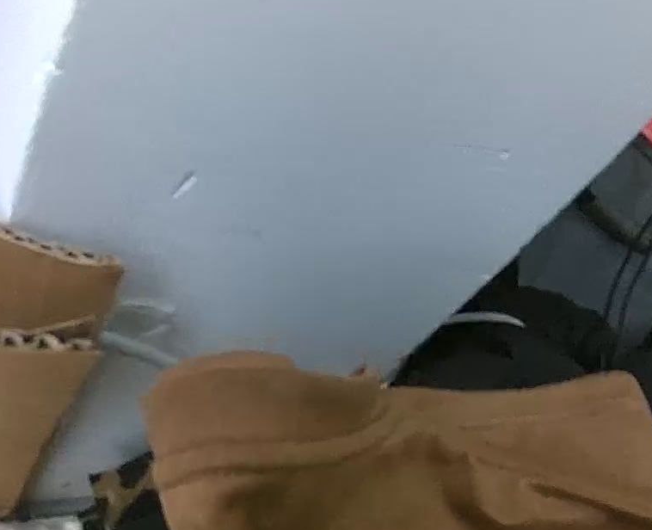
Q: What distance separates the spot at (201, 33) from the tan-brown soft knit garment @ (413, 496)?
A: ~6.1 inches.
Q: What's the distance to the tan-brown soft knit garment @ (413, 496) from the camera position?
A: ~7.6 inches.
Q: Distance from the spot at (243, 415) to the spot at (469, 205)?
A: ~5.4 inches.
Q: Pick the nearer of the spot at (469, 205) and the spot at (62, 106).
A: The spot at (62, 106).
